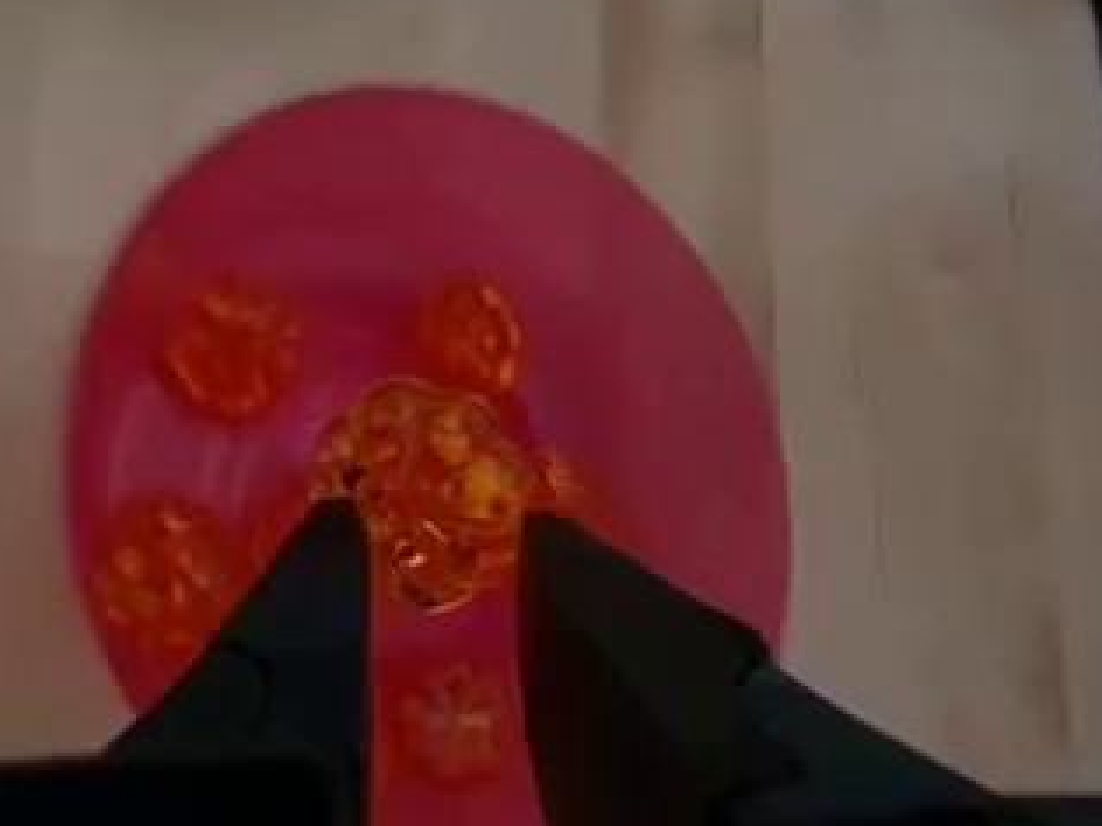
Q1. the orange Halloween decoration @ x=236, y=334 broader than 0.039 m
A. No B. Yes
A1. A. No

